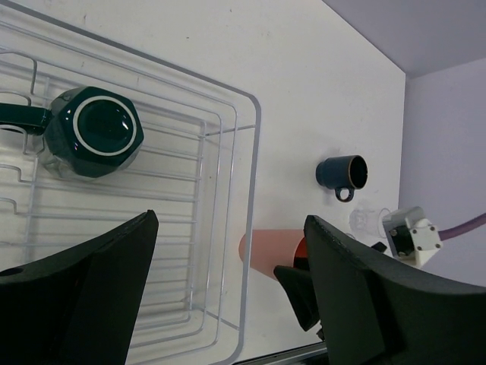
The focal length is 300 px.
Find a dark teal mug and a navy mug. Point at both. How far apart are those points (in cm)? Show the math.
Dark teal mug: at (88, 134), depth ≈ 22.2 cm
Navy mug: at (342, 172), depth ≈ 53.8 cm
Offset in the image plane ≈ 29.8 cm
Depth offset = 53.8 - 22.2 = 31.6 cm
Total distance = sqrt(offset in the image plane^2 + depth offset^2) = sqrt(29.8^2 + 31.6^2) = 43.4 cm
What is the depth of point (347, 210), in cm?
65.9
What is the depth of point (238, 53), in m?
0.480
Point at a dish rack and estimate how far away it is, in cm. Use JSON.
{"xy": [191, 174], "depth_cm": 42.7}
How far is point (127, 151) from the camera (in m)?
0.242
